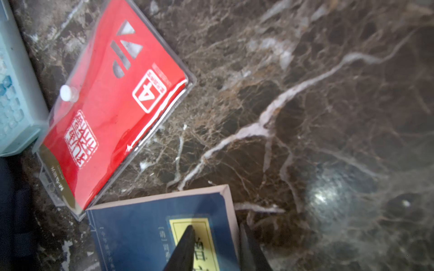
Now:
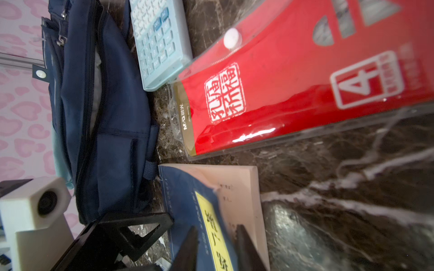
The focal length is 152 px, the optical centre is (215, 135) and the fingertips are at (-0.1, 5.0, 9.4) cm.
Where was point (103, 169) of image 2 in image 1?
out of view
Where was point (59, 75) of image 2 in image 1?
out of view
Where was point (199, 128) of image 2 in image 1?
[73, 181]
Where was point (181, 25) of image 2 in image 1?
[29, 91]
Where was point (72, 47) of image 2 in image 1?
out of view
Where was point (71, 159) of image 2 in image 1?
out of view
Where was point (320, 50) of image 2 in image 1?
[121, 80]
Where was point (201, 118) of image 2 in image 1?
[71, 170]
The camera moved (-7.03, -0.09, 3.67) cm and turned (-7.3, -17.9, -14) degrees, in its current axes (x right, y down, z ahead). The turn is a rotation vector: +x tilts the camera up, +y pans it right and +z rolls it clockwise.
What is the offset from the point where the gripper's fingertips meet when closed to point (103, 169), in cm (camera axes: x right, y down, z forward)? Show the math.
In image 1: out of view, so can't triangulate
Estimated depth ≈ 17.8 cm
Right of the camera ≈ -13.2 cm
Down from the camera ≈ 3.7 cm
Offset = (right, down, depth) - fingertips = (-13.2, 3.7, 17.8) - (-0.1, 5.0, 9.4) = (-13.1, -1.3, 8.4) cm
Is that point where the fingertips would close? no
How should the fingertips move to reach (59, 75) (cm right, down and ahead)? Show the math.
In image 1: out of view, so can't triangulate
Estimated depth ≈ 17.5 cm
Right of the camera ≈ -18.0 cm
Down from the camera ≈ -6.6 cm
Offset = (right, down, depth) - fingertips = (-18.0, -6.6, 17.5) - (-0.1, 5.0, 9.4) = (-17.9, -11.6, 8.1) cm
Is that point where the fingertips would close? no
